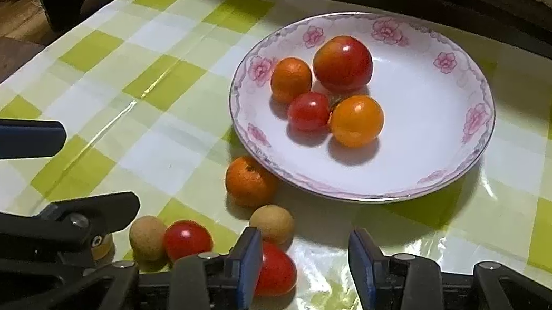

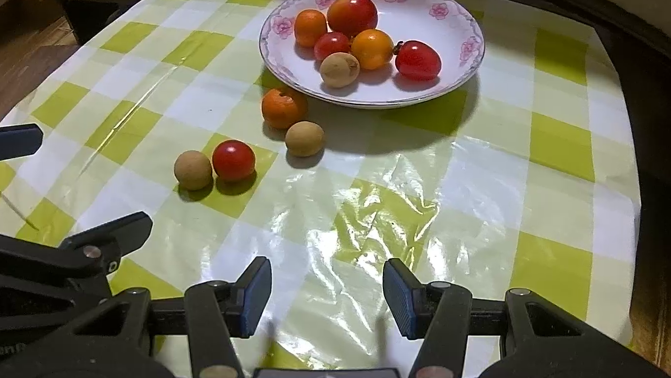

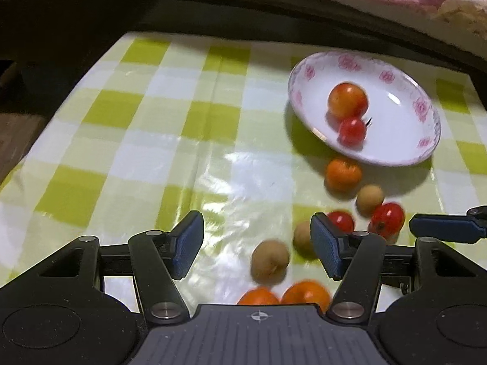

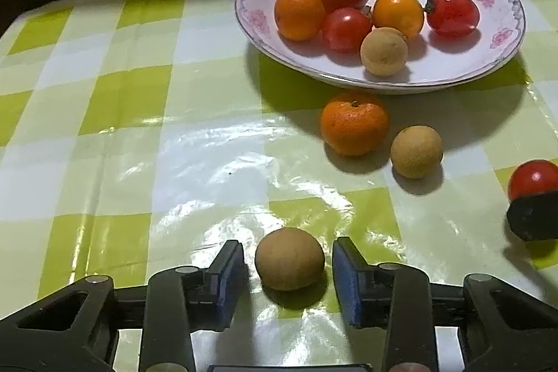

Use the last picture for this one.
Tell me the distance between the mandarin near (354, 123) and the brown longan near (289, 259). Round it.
Estimated: 7 cm.
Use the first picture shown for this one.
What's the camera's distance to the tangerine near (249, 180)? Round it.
Roughly 23 cm.
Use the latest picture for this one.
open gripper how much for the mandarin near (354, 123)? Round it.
I'd put it at 3 cm.
